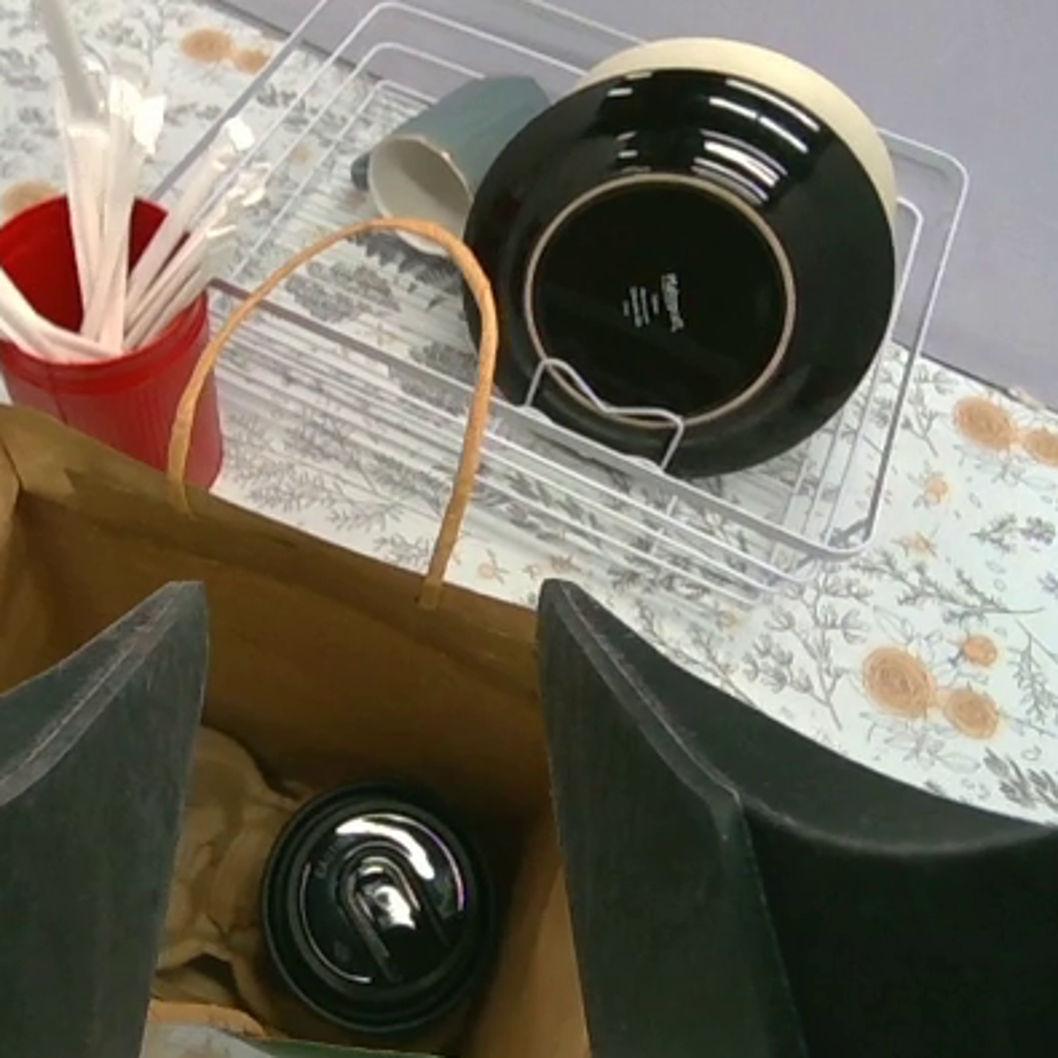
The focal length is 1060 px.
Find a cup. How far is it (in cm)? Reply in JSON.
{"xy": [119, 400], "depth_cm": 48.0}
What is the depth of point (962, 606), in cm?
59.7
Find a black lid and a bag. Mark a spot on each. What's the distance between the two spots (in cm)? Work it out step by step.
Black lid: at (381, 914), depth ≈ 38.0 cm
Bag: at (17, 534), depth ≈ 33.3 cm
Difference across the image ≈ 18.2 cm
Depth difference = 38.0 - 33.3 = 4.7 cm
Distance = √(difference across the image² + depth difference²) = √(18.2² + 4.7²) = 18.8 cm
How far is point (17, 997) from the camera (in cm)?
7.4
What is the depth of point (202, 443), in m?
0.56
